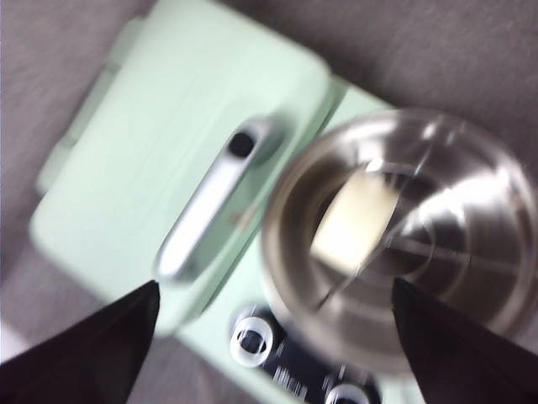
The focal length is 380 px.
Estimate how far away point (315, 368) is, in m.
0.298
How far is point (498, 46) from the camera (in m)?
0.332
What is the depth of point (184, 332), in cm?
32.3
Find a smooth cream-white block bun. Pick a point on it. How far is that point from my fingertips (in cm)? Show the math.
Where the fingertips would meet: at (278, 292), depth ~ 12.3 cm
Smooth cream-white block bun: at (354, 220), depth ~ 23.1 cm
Ahead = object depth - fingertip depth = 23.1 - 12.3 = 10.8 cm
Right of the fingertips ~ 4.7 cm
Down from the fingertips ~ -1.8 cm
Total distance = sqrt(ahead**2 + right**2 + down**2) = sqrt(10.8**2 + 4.7**2 + (-1.8)**2) = 11.9 cm
